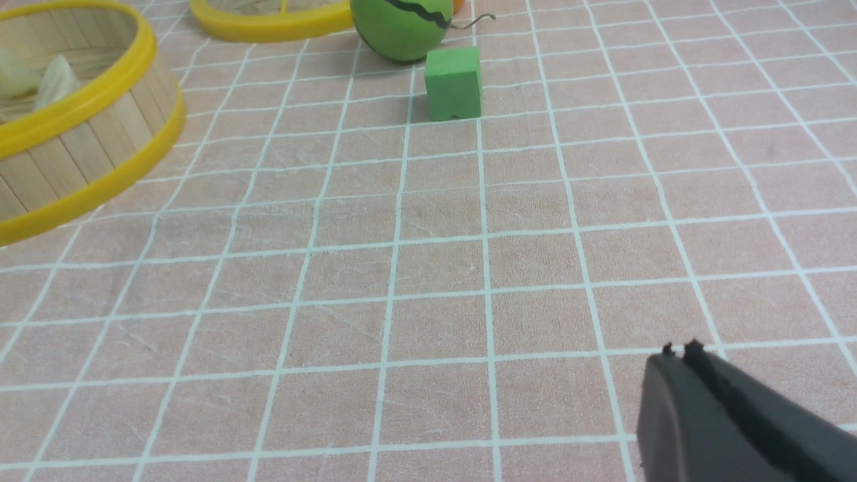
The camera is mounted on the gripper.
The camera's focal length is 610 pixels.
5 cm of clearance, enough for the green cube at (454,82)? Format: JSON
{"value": true}

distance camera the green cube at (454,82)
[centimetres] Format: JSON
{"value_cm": 39.0}

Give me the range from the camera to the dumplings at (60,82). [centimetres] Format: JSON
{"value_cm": 40.9}

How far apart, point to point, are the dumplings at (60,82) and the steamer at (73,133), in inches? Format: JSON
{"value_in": 3.0}

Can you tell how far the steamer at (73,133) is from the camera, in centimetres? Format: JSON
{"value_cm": 35.9}

